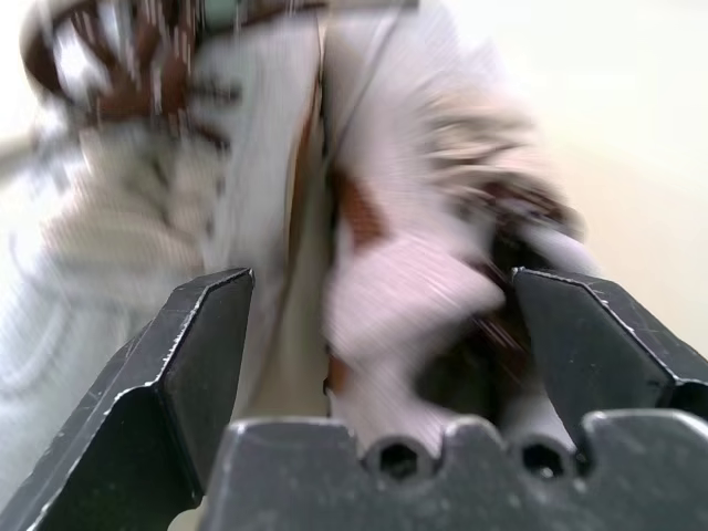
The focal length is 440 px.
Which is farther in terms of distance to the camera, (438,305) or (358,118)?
(358,118)

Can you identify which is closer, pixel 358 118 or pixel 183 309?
pixel 183 309

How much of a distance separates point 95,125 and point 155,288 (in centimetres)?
3.6

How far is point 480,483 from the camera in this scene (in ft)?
0.159

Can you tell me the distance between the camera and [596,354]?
0.242 feet

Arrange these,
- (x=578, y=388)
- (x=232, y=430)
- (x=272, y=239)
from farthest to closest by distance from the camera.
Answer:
(x=272, y=239) → (x=578, y=388) → (x=232, y=430)

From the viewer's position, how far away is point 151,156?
9.3 centimetres

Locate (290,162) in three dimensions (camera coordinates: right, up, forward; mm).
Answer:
(-15, 26, 111)

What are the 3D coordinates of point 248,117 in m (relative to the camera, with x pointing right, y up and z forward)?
(-0.023, 0.034, 0.100)

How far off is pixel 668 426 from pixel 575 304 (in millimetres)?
30

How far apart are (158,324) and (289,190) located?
0.178ft

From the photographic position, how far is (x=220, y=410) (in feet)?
0.258

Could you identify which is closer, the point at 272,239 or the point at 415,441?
the point at 415,441

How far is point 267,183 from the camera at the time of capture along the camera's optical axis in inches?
4.20

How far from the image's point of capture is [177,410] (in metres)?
0.062

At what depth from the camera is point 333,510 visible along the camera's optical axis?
45mm

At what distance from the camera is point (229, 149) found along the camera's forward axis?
0.325 ft

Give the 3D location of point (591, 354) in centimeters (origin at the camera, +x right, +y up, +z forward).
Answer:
(4.2, -1.6, 7.5)

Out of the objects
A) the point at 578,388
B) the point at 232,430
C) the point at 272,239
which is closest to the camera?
the point at 232,430

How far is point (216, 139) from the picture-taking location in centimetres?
9.7

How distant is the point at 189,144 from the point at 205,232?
0.020 meters

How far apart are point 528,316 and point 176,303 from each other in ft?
0.230

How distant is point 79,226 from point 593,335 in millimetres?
99
